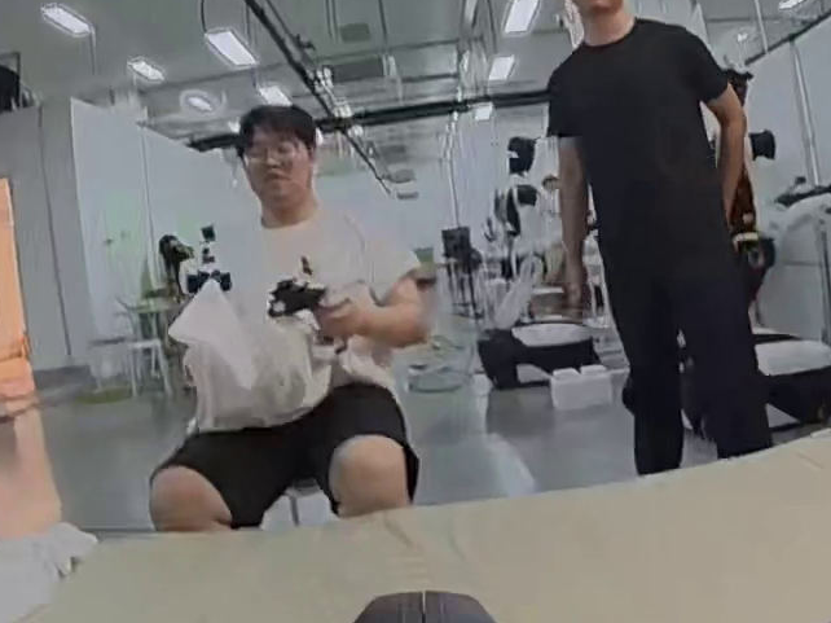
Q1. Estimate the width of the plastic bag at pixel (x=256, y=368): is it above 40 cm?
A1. no

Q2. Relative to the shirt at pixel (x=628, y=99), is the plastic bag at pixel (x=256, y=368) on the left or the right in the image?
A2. left

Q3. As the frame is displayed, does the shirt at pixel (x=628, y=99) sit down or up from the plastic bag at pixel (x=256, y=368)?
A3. up

